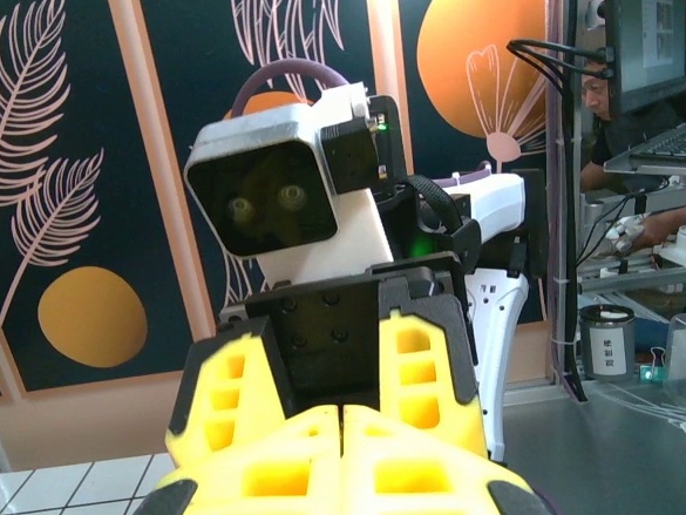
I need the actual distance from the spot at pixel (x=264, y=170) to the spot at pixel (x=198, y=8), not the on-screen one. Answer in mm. ~602 millimetres
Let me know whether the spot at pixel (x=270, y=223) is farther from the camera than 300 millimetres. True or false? false
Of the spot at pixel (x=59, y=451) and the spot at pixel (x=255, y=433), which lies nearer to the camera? the spot at pixel (x=255, y=433)
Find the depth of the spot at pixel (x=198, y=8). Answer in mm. ~627 millimetres
